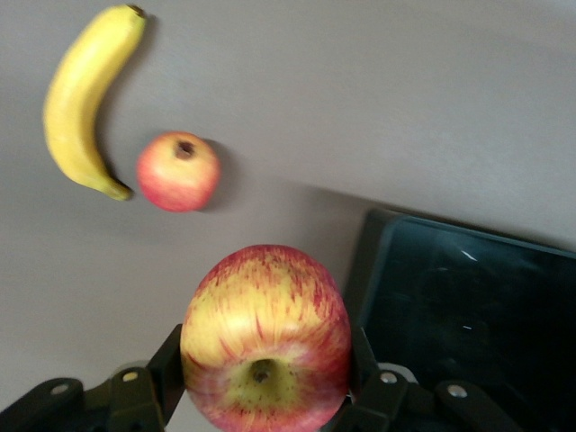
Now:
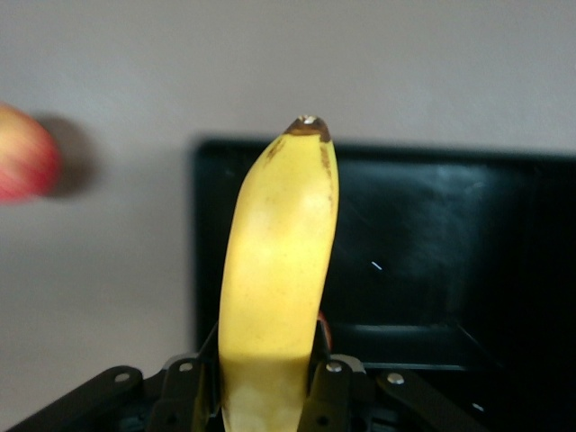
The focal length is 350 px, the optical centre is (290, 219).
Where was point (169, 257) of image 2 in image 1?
hidden
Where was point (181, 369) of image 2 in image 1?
on the gripper
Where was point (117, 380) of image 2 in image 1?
on the gripper
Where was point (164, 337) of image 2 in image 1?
hidden
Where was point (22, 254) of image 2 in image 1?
[158, 252]
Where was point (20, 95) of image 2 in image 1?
[197, 126]
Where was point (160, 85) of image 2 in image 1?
[315, 144]
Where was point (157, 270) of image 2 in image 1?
hidden
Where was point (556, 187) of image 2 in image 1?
out of view
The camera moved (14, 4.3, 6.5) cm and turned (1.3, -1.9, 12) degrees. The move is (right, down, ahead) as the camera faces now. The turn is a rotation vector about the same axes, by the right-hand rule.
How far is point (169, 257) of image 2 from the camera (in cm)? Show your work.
In image 1: hidden, so can't triangulate
Estimated depth ≈ 34.8 cm
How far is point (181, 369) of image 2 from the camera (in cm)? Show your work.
In image 1: it moves with the camera, so can't triangulate
Estimated depth ≈ 11.6 cm
